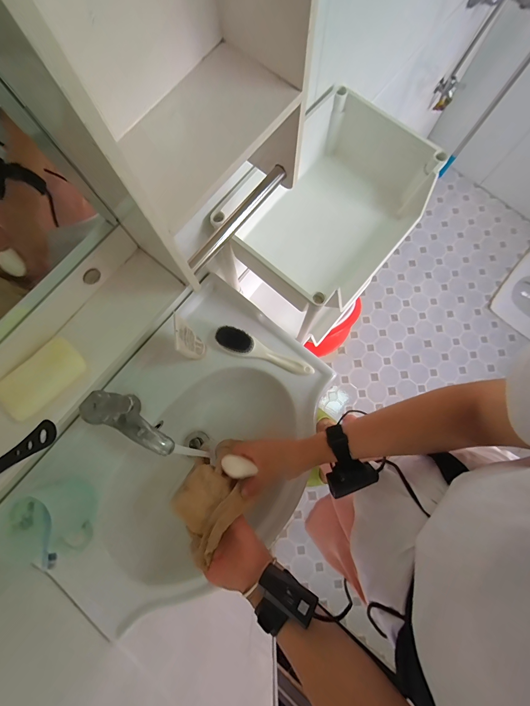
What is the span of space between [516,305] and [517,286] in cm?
9.6

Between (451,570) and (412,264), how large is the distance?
1488 mm

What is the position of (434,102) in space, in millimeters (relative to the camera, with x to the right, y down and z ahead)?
(619, -913, 1105)

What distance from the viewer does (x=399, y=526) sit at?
394 mm

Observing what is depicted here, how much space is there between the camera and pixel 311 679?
335 millimetres

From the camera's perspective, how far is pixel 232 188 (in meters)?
0.448

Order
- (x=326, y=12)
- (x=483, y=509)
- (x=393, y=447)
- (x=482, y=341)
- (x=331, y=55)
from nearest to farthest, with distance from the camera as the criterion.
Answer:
(x=483, y=509) < (x=393, y=447) < (x=326, y=12) < (x=331, y=55) < (x=482, y=341)

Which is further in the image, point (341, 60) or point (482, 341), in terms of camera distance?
point (482, 341)

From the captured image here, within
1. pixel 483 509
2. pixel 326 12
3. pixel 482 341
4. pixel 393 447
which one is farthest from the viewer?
pixel 482 341

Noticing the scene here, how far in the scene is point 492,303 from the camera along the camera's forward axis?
1.517m

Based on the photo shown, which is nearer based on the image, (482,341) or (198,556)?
(198,556)

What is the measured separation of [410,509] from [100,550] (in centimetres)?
50.5

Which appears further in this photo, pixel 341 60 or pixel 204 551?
pixel 341 60

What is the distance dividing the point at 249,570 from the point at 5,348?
0.398m

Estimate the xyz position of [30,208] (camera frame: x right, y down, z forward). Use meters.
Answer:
(-0.432, -0.267, 0.559)

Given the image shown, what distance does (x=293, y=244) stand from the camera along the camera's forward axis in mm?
652

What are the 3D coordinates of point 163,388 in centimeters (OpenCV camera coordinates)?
(-19.9, 6.9, 59.4)

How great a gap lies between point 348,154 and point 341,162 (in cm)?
2.1

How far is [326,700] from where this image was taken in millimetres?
320

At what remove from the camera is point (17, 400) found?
1.109 ft

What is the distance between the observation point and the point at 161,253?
344mm

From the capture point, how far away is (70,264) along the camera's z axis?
1.306 ft

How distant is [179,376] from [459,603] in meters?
0.502
